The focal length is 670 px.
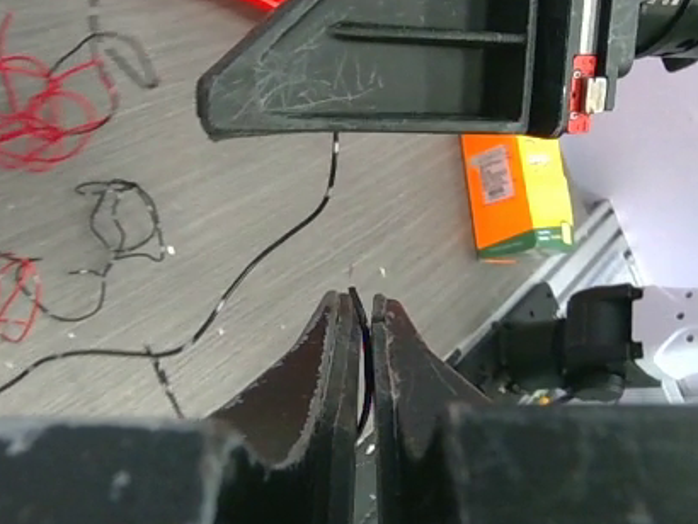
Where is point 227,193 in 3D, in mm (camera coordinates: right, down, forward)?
(-84, -48, 466)

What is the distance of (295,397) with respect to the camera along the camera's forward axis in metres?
0.087

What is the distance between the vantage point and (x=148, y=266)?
0.419m

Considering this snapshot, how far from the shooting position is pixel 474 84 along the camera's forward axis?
172mm

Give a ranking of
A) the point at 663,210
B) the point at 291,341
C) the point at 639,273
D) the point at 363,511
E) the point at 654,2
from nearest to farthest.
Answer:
the point at 363,511 → the point at 654,2 → the point at 291,341 → the point at 663,210 → the point at 639,273

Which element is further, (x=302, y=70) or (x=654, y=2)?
(x=654, y=2)

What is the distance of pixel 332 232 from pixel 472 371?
0.602ft

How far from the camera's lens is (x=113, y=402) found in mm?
391

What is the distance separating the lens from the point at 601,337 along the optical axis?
0.523m

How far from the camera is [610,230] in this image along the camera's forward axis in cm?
83.1

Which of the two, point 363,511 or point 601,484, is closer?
point 601,484

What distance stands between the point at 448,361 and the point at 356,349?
19.37 inches

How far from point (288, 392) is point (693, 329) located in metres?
0.465

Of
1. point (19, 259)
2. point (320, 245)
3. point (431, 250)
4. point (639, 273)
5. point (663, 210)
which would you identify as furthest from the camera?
point (639, 273)

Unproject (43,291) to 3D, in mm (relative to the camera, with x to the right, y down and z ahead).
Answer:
(-168, 16, 376)

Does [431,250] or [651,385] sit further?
[431,250]

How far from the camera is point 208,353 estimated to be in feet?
1.429

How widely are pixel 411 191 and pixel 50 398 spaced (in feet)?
1.116

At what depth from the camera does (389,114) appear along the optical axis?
16.3cm

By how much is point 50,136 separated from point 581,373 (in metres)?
0.425

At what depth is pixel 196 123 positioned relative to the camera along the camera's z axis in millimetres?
459

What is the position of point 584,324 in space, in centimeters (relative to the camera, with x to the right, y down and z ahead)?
(19.2, 5.0, 54.0)

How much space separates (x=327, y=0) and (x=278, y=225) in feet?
1.130
